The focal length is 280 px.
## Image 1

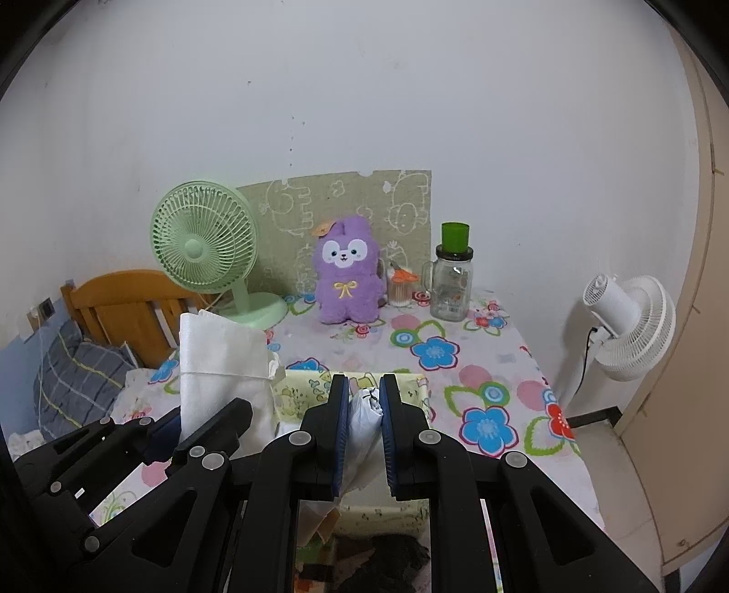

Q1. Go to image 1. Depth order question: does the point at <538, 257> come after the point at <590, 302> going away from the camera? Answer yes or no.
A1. yes

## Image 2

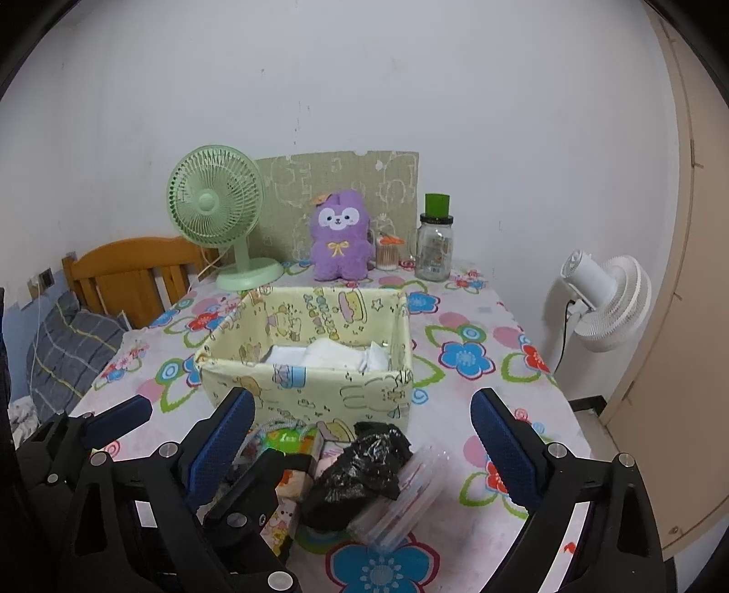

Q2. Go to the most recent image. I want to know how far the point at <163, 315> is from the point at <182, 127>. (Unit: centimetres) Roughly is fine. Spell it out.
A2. fifty-five centimetres

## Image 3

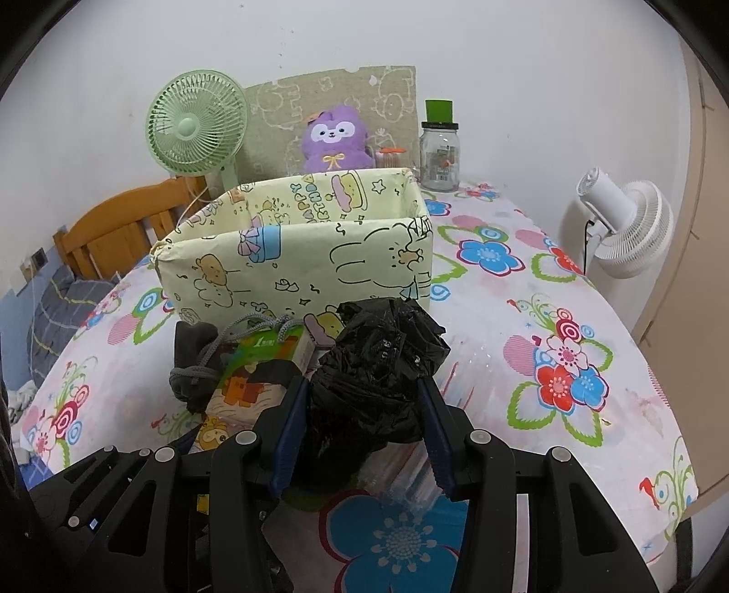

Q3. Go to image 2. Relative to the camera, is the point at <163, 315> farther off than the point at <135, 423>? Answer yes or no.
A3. yes

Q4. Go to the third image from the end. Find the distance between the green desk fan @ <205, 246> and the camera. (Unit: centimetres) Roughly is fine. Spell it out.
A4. forty-one centimetres

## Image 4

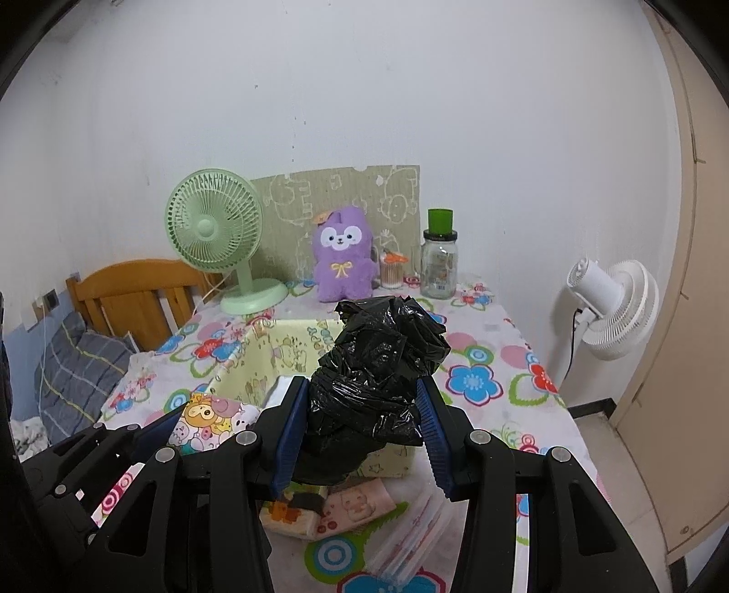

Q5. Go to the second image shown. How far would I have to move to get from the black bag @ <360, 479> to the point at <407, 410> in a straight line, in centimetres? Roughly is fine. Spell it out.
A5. seven centimetres

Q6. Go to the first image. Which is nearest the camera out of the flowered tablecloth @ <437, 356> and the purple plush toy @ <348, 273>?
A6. the flowered tablecloth

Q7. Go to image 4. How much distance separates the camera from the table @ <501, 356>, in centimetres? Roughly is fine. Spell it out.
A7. forty-one centimetres

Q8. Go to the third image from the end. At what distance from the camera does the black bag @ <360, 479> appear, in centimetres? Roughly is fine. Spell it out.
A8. nineteen centimetres

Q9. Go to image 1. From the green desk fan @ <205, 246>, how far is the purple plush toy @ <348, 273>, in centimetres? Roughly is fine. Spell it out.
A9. twenty-seven centimetres

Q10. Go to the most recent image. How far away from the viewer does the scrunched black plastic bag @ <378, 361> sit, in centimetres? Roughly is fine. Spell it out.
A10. eleven centimetres

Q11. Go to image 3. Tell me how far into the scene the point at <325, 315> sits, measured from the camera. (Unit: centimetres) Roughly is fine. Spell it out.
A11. nineteen centimetres

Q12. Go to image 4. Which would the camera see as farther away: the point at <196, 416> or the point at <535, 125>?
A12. the point at <535, 125>

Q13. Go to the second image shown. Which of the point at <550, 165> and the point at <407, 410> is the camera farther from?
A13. the point at <550, 165>

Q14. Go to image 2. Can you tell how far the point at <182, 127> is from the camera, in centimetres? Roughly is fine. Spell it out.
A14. fifty-five centimetres

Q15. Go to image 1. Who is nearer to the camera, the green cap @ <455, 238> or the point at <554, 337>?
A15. the green cap @ <455, 238>

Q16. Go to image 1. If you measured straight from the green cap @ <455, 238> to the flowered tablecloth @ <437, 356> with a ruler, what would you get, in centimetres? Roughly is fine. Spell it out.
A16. twenty-one centimetres

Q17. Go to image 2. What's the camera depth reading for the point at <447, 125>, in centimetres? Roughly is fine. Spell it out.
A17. fifty-five centimetres

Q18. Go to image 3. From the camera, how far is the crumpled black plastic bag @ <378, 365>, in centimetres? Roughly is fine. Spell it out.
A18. eleven centimetres

